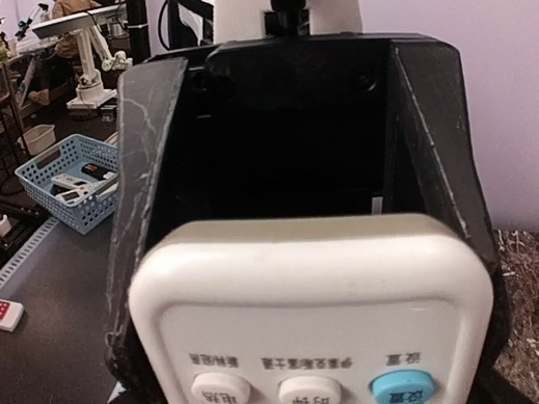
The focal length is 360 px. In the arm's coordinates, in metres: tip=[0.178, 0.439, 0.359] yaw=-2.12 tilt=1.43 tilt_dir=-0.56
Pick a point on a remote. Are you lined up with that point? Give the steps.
Remote: pixel (323, 322)
Spot straight below the gripper: below the picture
Gap right in the picture ~ -0.003 m
Gap up in the picture ~ -0.020 m, after correcting for the viewing angle (in raw pixels, the point is above the landing spot)
Picture right, in the arm's axes = (cos(yaw), sin(yaw)) = (cos(-2.12), sin(-2.12)) = (-0.522, -0.853)
Picture up, in the arm's axes = (-sin(yaw), cos(yaw)) = (0.853, -0.522)
Move = gap right * picture right + gap up * picture up = -0.003 * (-0.522, -0.853) + (-0.020) * (0.853, -0.522) = (-0.015, 0.013) m
New position = tip + move = (0.178, 0.439) + (-0.015, 0.013) = (0.163, 0.452) m
Length of the move = sqrt((-0.015)**2 + 0.013**2) = 0.01985 m
Lined up (within 0.02 m)? 0.01985 < 0.02, so yes
